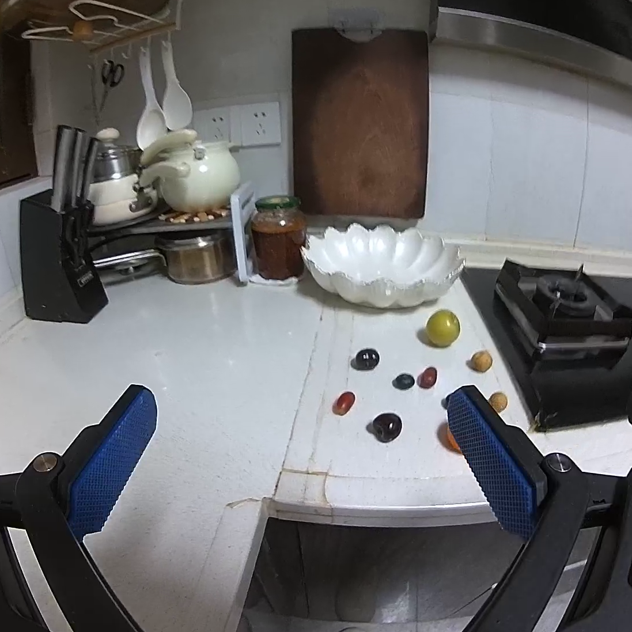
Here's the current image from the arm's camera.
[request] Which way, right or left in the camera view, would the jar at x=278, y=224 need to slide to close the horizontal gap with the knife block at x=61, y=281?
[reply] Left.
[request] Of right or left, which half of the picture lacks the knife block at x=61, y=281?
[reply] Right.
